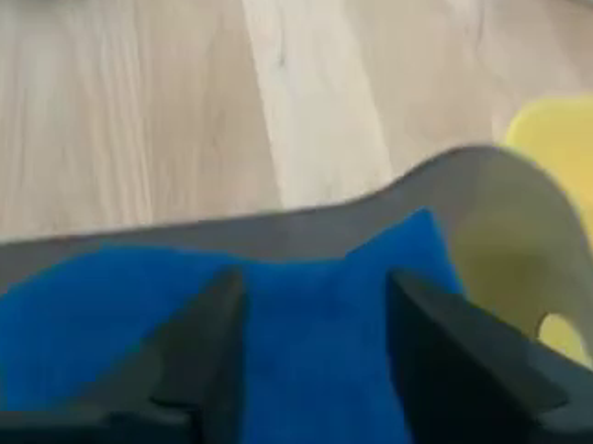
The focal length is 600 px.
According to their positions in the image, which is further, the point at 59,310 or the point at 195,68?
the point at 195,68

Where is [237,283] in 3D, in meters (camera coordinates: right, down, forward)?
(-0.010, 0.010, 0.096)

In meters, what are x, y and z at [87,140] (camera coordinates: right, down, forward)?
(-0.081, -0.031, 0.223)

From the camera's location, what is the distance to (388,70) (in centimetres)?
25.6

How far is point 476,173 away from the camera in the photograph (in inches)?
5.93

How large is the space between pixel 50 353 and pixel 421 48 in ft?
0.673

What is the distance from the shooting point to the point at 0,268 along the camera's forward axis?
198mm

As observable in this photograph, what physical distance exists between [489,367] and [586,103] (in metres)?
0.135

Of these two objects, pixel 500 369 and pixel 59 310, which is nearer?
pixel 500 369

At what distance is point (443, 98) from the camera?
9.98 inches

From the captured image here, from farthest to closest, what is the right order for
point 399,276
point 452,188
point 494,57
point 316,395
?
1. point 494,57
2. point 452,188
3. point 316,395
4. point 399,276

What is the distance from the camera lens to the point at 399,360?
0.096 meters

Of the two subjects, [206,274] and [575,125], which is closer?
[206,274]

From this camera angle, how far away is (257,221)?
0.710ft

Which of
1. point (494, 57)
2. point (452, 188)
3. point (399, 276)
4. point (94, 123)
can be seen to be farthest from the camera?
point (494, 57)

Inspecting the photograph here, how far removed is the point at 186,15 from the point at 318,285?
0.169 metres

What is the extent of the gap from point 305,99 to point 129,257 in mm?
134

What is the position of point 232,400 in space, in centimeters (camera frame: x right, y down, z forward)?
(-0.9, 2.4, 8.3)

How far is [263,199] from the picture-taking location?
22.4cm

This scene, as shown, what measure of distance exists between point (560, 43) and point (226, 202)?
0.568ft

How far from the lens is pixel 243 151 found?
0.231 meters

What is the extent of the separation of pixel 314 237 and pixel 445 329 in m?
0.136

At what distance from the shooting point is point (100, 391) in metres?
0.061
